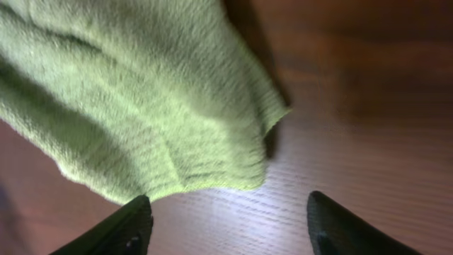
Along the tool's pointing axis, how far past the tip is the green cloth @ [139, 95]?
6cm along the approach axis.
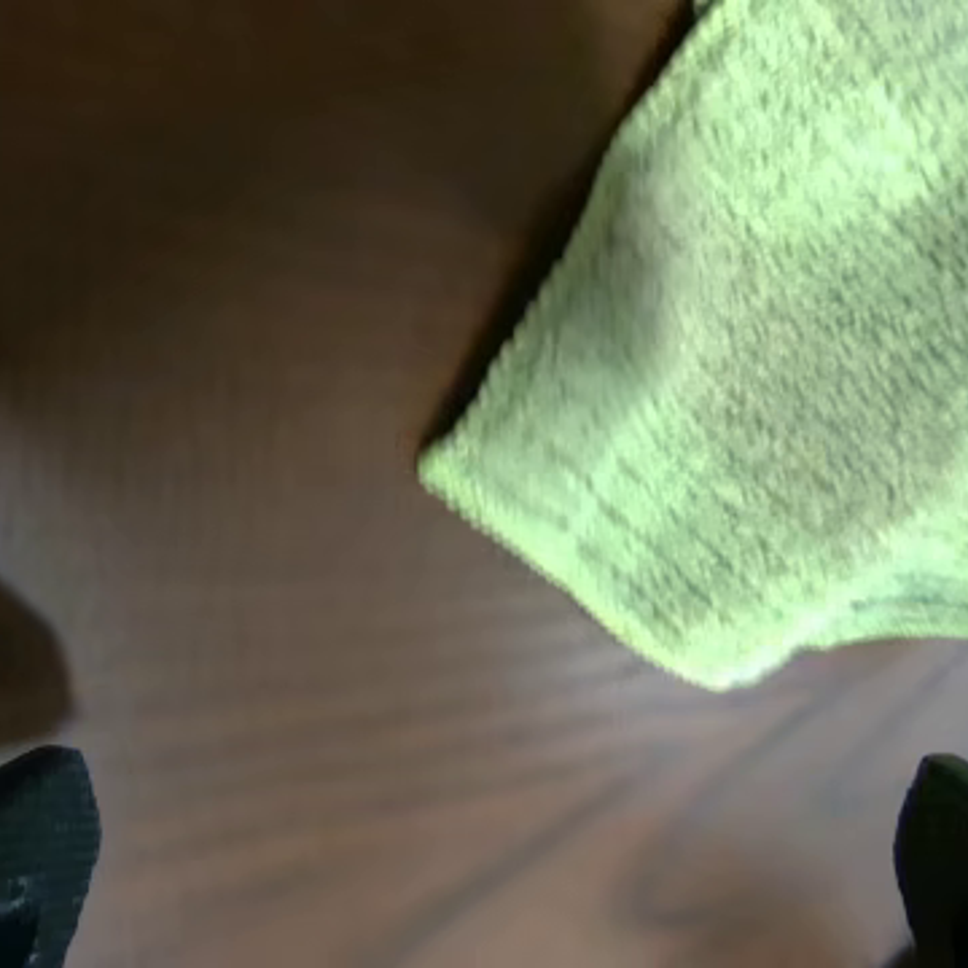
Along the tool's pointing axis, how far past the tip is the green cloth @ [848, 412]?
7cm along the approach axis.
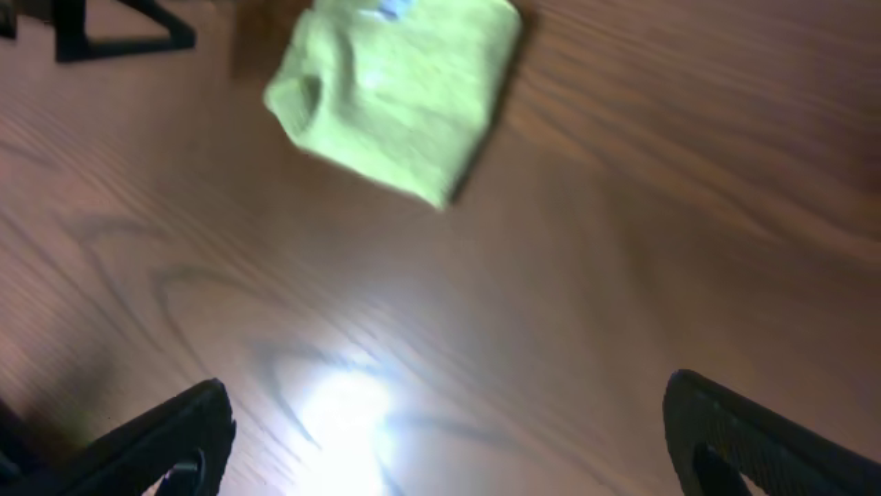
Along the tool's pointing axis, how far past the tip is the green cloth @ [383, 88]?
23cm along the approach axis.
